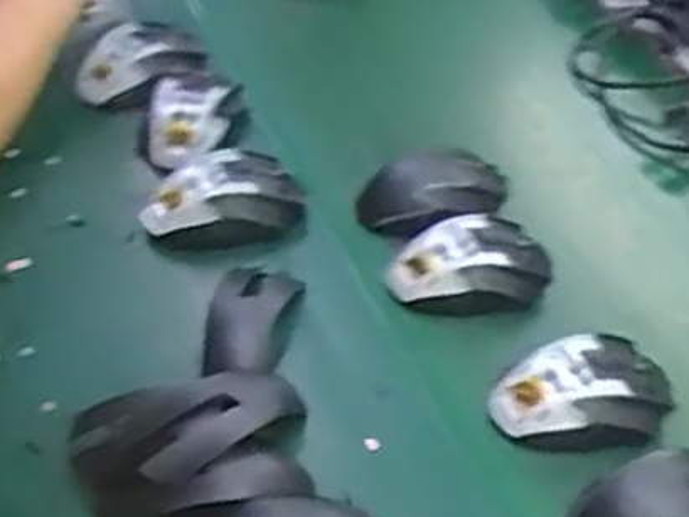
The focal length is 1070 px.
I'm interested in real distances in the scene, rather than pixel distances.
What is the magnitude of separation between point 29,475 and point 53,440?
24 mm

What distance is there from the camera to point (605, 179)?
92.8cm

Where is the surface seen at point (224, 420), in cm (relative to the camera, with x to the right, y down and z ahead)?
(-6.7, 9.1, 59.3)

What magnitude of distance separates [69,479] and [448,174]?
0.370m

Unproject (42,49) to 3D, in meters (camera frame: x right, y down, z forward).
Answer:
(-0.216, -0.150, 0.768)

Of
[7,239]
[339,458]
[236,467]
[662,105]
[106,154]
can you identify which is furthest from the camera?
[662,105]

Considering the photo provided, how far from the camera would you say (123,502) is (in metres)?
0.589

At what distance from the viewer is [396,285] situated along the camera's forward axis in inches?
30.20

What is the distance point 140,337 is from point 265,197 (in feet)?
0.480

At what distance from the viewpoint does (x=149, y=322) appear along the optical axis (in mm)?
729

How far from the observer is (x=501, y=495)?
2.152ft

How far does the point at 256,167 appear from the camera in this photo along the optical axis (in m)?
0.810

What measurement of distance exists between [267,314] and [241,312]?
0.016 meters

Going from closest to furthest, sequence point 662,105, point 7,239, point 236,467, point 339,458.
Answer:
point 236,467
point 339,458
point 7,239
point 662,105

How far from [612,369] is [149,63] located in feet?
1.571

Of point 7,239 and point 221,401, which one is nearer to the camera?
point 221,401

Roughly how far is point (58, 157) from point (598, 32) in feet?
1.736

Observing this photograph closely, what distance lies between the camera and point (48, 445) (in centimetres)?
62.7

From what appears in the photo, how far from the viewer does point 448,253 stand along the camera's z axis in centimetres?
74.8

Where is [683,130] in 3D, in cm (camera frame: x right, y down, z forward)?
(28.6, -10.8, 91.0)

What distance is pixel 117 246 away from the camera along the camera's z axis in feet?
2.610

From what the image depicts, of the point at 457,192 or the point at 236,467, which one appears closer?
the point at 236,467

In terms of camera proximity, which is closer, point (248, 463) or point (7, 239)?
point (248, 463)
